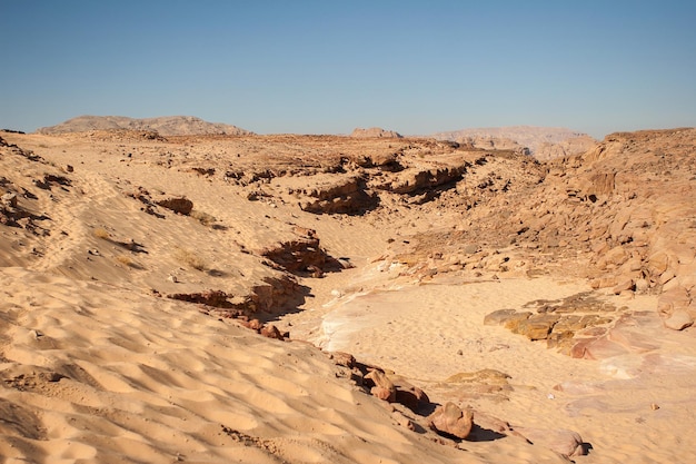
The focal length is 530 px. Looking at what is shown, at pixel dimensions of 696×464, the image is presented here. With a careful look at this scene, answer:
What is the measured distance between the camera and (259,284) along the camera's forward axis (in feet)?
39.4

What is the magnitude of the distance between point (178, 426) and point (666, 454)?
4727 mm

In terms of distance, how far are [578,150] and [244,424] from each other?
63.4 m

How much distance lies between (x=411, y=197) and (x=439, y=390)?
19.7 meters

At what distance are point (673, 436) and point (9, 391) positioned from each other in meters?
5.92

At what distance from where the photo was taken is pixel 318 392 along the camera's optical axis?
4.03m

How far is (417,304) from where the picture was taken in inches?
445

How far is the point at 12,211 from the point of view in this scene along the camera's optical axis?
393 inches

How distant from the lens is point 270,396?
12.2 ft

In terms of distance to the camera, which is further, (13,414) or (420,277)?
(420,277)

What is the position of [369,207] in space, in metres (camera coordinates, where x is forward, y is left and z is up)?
(24.09, -0.99, 1.11)

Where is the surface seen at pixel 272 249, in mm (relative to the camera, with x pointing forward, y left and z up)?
(15125, 2146, -509)

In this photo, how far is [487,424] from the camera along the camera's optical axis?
4.90 meters

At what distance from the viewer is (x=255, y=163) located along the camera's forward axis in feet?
78.2

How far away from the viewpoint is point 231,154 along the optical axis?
25031mm

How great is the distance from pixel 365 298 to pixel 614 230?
6.40m

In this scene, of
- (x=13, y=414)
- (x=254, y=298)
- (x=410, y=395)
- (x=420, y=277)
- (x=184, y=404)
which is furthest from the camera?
(x=420, y=277)

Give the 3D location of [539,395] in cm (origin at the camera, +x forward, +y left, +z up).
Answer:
(678, -246, -210)

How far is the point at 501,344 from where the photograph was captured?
8.92 meters

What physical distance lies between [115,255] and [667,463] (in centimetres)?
957

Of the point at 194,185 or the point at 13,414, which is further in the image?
the point at 194,185

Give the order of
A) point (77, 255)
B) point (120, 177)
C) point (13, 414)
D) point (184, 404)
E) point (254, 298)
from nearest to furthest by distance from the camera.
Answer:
point (13, 414)
point (184, 404)
point (77, 255)
point (254, 298)
point (120, 177)

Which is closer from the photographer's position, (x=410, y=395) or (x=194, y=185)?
(x=410, y=395)
